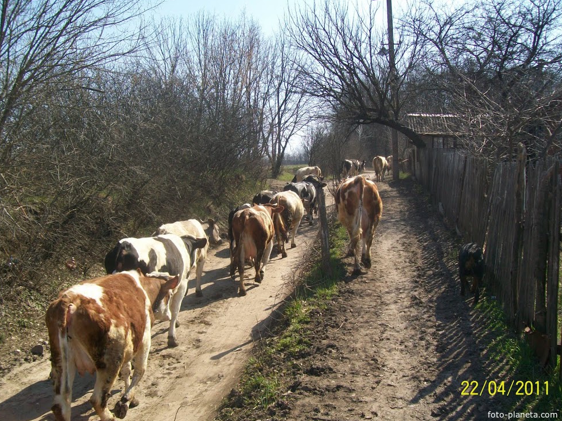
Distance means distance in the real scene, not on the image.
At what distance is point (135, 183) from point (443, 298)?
7.30 meters

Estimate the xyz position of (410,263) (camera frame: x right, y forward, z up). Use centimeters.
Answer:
(264, 917, -108)

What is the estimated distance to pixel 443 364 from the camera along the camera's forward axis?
491 centimetres

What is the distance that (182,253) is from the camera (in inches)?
282

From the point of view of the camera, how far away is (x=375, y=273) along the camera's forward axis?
28.4ft

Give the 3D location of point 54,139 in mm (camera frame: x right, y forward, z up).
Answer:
(-4123, 8294, 1296)

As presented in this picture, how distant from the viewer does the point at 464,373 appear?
4.67m

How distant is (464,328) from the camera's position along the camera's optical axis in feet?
19.0

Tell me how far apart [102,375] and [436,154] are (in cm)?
1415

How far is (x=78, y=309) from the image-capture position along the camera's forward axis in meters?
4.16

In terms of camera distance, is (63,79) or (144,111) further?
(144,111)

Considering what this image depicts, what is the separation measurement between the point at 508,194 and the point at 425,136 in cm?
2115

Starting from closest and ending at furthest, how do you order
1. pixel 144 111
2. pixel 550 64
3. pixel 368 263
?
pixel 368 263 < pixel 144 111 < pixel 550 64

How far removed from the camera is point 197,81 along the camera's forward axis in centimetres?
1805

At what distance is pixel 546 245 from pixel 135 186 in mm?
8693

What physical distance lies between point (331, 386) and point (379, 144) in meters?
47.5

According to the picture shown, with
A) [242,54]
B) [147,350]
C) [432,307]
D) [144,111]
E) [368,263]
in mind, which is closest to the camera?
[147,350]

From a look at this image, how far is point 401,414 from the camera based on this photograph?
4.07m

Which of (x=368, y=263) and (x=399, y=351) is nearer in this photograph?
(x=399, y=351)

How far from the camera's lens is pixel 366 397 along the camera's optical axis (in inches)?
173

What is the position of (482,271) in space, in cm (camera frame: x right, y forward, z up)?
(298, 668, -90)

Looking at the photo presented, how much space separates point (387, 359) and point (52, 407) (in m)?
3.44

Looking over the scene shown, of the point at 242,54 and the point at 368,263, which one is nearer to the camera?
the point at 368,263
